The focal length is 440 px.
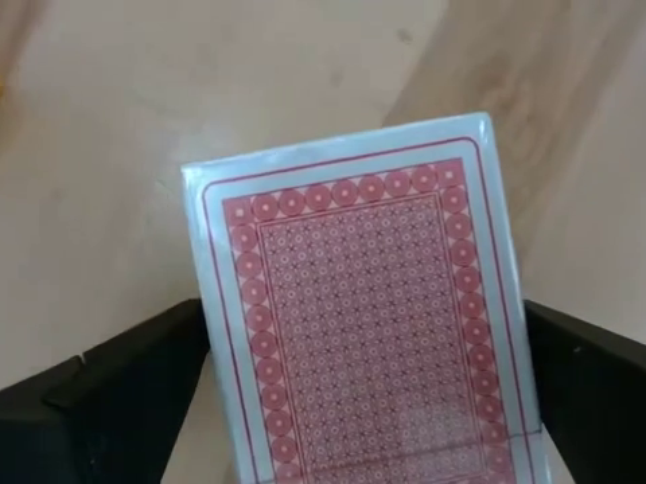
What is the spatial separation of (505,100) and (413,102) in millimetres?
21

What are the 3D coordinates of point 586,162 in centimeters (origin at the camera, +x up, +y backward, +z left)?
(1.8, -9.9, -6.0)

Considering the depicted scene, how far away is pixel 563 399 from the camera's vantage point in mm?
86

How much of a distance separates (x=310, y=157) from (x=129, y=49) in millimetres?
52

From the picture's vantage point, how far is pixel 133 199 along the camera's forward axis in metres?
0.101

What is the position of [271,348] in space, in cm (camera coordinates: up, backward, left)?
(-2.2, -8.8, 1.0)

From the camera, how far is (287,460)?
0.089 metres

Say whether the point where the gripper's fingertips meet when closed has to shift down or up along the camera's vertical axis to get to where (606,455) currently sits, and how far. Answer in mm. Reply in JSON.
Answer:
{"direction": "down", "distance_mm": 17}

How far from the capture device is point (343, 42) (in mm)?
99

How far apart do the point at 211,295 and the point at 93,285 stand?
0.036 m

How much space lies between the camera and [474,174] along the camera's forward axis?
86mm

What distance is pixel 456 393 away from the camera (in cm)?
8.8

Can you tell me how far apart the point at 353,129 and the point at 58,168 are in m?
0.070

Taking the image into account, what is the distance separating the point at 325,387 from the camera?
0.088 meters

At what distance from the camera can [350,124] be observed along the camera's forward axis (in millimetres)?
100

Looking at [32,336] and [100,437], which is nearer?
[100,437]

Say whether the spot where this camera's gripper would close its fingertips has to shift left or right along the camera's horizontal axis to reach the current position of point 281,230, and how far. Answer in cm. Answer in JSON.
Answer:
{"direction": "left", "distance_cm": 1.8}

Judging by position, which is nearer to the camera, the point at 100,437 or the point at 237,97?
the point at 100,437

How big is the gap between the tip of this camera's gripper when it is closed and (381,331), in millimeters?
22

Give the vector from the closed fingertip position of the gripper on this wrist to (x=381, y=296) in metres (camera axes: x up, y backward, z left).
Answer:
(0.009, 0.022, -0.002)

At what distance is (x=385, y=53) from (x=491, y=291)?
0.057 metres

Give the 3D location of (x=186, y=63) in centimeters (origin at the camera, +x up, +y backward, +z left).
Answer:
(4.1, -10.0, 3.1)

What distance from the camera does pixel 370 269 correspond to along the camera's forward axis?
87 mm

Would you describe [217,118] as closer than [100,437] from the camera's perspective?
No

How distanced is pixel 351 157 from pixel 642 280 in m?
0.074
